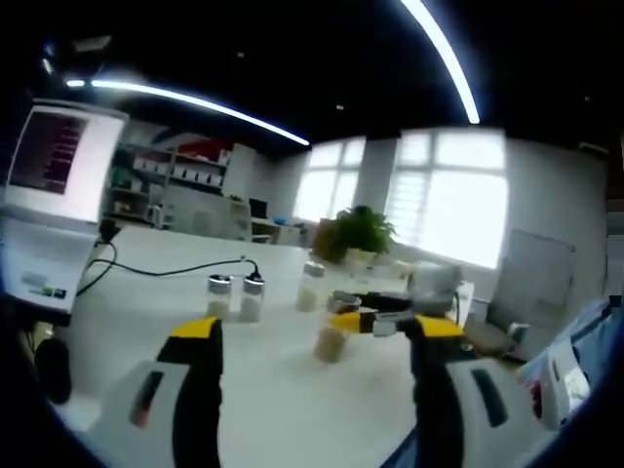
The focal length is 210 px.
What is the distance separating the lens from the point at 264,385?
216mm

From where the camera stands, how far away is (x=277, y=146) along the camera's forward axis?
5.239m

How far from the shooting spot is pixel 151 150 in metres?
3.301

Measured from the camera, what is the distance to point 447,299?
0.231m

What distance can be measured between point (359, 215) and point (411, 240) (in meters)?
1.671

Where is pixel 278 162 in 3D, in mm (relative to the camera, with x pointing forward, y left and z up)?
(5381, 1080, 1928)

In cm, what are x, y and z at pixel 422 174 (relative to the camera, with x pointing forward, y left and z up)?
(245.2, -144.8, 79.0)

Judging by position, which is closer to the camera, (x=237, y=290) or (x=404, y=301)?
(x=404, y=301)

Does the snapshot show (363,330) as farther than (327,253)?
No

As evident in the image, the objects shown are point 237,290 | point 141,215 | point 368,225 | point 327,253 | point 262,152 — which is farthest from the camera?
point 262,152

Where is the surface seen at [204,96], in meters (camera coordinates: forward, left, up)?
(2.773, 2.132, 2.559)

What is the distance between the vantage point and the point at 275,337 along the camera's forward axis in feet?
1.150

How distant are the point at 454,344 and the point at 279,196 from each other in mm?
5194

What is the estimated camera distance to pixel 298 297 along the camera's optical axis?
513 mm

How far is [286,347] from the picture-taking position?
0.327 meters

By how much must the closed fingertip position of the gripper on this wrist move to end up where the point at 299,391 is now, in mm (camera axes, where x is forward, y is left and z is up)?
(97, 22, -174)

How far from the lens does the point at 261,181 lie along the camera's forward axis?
523.8 centimetres

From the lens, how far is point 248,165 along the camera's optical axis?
16.143 ft

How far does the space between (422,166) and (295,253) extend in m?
2.239

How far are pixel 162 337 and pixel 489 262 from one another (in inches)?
104.04

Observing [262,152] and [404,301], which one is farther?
[262,152]

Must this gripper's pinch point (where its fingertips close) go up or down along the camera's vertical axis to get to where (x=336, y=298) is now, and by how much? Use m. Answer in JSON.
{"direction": "down", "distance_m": 0.057}

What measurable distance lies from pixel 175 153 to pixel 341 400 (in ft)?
17.157

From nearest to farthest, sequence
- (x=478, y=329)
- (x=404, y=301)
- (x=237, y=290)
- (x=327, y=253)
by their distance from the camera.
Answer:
1. (x=404, y=301)
2. (x=237, y=290)
3. (x=327, y=253)
4. (x=478, y=329)

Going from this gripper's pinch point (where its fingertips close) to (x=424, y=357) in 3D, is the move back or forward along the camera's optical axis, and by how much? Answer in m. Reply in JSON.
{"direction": "back", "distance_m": 0.058}

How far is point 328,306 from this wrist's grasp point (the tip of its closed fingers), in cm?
20.5

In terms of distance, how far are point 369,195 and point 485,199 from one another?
177.2 centimetres
